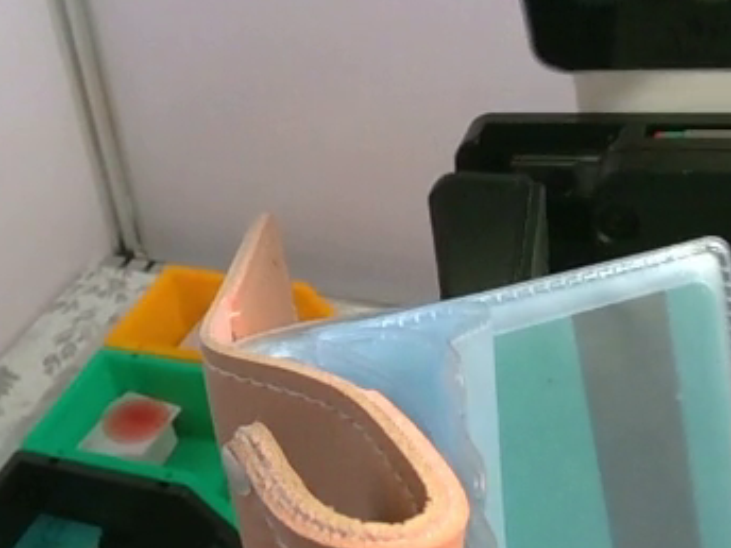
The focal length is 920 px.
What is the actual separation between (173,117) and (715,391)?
896 millimetres

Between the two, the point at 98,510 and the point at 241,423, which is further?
the point at 98,510

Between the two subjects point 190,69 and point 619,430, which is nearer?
point 619,430

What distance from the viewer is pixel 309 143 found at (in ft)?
3.026

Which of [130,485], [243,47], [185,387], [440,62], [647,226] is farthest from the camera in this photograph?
[243,47]

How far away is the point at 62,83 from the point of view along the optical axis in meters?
0.925

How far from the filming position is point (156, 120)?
37.91 inches

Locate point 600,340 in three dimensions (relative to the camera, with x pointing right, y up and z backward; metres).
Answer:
(0.029, -0.008, -0.113)

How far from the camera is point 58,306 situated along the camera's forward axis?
948 millimetres

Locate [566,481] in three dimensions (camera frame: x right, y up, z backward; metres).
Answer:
(0.025, -0.026, -0.115)

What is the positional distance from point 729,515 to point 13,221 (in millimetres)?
862

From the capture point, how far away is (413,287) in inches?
38.68

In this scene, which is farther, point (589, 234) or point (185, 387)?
point (185, 387)

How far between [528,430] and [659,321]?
2.1cm

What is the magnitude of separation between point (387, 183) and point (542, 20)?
76.2 cm

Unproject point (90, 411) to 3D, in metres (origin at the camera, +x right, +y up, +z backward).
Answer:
(-0.223, -0.111, -0.743)

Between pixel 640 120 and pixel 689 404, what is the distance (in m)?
0.086

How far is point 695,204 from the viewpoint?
0.164 meters

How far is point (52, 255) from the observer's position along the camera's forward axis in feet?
3.107

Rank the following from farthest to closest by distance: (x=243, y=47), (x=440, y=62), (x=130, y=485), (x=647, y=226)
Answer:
(x=243, y=47) > (x=440, y=62) > (x=130, y=485) > (x=647, y=226)

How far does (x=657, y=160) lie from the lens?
166 mm

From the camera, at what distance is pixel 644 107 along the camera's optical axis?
186 millimetres

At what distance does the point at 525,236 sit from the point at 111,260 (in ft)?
3.037
